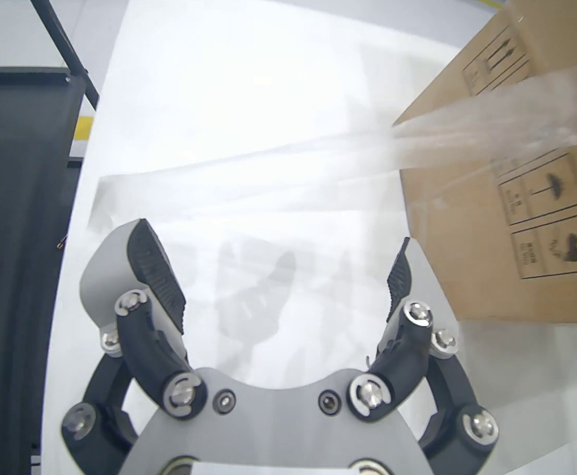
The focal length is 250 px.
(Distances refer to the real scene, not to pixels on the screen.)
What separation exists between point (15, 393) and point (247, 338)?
349 mm

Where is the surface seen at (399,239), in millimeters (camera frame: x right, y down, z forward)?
(121, 2, 278)

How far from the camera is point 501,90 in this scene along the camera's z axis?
185 mm

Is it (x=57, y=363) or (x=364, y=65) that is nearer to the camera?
(x=57, y=363)

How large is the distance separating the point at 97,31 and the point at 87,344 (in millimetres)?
1380

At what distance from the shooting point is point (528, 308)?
0.174 m

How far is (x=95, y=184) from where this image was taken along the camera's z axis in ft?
0.702

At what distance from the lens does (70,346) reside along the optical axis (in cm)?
18.0

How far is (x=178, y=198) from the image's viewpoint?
23.2 cm

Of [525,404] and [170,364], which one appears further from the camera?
[525,404]

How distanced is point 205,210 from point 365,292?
17.6 centimetres

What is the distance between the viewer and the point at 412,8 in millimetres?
1514

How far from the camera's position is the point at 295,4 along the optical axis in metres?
1.253

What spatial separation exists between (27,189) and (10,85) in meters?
0.242

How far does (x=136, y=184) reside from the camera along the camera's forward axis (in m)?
0.225

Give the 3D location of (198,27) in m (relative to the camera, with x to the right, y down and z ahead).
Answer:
(-0.112, -0.263, 0.285)

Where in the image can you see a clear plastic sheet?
[250,186]

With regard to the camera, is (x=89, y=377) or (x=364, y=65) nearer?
(x=89, y=377)
